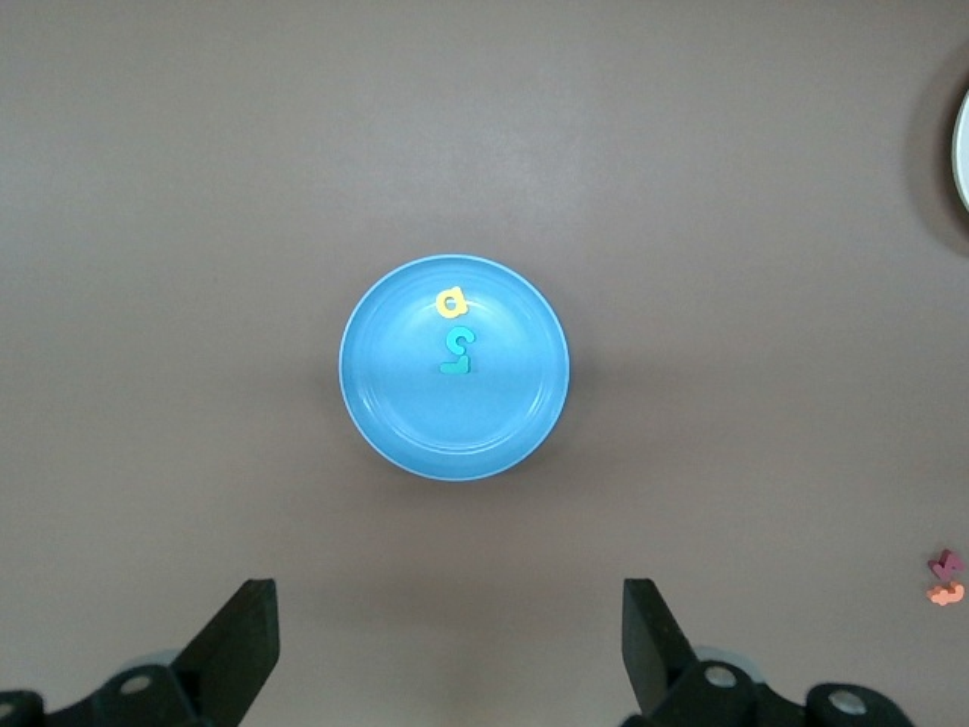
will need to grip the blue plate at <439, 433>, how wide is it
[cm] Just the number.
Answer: 19.9
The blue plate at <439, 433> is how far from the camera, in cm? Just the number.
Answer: 53.1
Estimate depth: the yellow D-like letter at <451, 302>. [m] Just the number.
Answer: 0.511
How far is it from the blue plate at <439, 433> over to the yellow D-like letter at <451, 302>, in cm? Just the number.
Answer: 11.9
